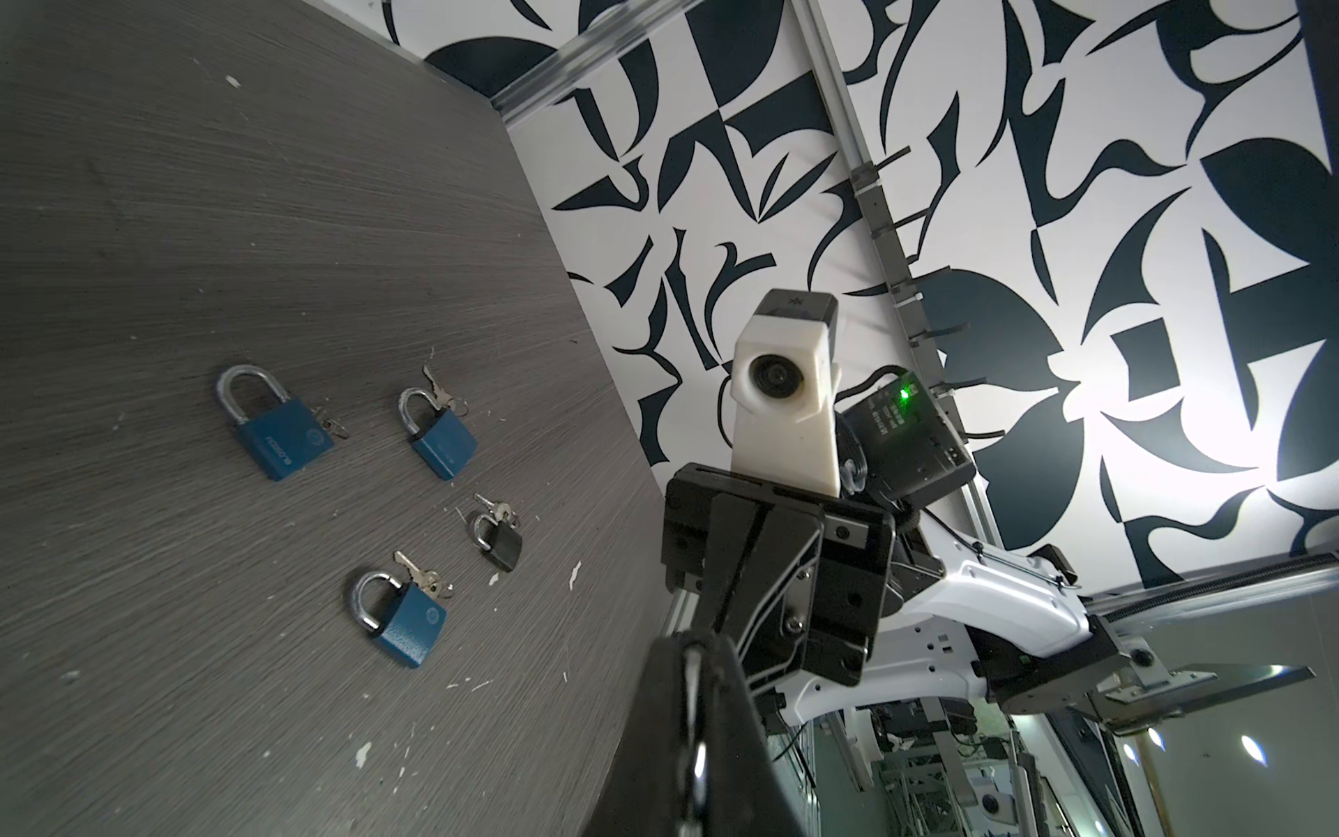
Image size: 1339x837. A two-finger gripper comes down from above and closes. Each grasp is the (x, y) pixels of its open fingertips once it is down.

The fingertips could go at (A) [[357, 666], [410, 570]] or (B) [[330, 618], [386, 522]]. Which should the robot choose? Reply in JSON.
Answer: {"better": "A", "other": "slips"}

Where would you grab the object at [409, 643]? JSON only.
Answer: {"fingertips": [[362, 666], [411, 573]]}

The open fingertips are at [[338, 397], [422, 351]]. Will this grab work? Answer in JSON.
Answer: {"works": false, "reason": "misses"}

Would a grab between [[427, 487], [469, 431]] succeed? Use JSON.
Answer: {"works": true}

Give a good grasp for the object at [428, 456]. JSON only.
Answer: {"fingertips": [[400, 459], [457, 407]]}

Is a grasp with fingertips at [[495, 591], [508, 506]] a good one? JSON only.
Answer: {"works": true}

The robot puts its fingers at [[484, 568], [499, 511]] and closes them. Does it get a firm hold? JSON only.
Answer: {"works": true}

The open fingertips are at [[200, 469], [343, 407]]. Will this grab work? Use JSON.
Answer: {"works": true}

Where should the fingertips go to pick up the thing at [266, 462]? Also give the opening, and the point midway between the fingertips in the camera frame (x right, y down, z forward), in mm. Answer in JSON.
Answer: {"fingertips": [[213, 446], [306, 398]], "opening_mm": 58, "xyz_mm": [-246, 11, 272]}

